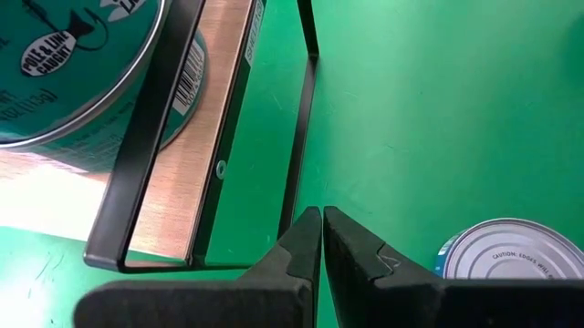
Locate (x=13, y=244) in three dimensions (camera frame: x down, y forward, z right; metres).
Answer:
(0.075, 0.283, -0.272)

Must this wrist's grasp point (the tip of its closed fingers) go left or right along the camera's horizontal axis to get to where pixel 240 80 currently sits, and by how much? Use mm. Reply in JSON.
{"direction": "left", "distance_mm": 33}

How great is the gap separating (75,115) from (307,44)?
225mm

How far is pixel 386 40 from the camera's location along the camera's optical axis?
0.276 metres

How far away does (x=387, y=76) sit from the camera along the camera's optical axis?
26.5 cm

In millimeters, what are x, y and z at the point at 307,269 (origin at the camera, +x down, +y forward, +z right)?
(21, 62, 3)

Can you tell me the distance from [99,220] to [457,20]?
317 mm

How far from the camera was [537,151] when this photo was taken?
8.77 inches

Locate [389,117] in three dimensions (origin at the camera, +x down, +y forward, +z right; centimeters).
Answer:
(-4.2, 25.2, 8.1)

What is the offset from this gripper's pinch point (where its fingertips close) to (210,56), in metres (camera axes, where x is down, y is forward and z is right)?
(-0.066, 0.015, -0.046)

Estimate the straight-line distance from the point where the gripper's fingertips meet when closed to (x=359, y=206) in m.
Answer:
0.131

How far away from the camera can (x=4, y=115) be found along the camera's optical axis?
0.237 ft

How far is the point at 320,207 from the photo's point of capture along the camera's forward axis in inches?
9.42

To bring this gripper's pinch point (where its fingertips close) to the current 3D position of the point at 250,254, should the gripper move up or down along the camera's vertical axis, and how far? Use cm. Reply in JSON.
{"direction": "down", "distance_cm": 5.2}

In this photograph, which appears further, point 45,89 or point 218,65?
point 218,65

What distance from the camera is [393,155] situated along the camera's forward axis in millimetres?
242

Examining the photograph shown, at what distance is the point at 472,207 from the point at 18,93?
253 millimetres

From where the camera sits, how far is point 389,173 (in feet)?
0.779

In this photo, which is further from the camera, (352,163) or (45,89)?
(352,163)

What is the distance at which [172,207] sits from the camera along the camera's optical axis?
105 millimetres

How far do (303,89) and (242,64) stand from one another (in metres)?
0.157

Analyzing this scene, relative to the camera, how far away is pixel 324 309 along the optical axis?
21.5cm

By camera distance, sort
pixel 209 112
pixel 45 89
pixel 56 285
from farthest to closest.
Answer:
1. pixel 56 285
2. pixel 209 112
3. pixel 45 89

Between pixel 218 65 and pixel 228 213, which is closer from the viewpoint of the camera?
pixel 218 65

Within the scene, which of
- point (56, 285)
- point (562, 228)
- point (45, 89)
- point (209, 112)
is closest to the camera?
point (45, 89)

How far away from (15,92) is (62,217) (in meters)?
0.065

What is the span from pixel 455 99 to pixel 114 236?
262 mm
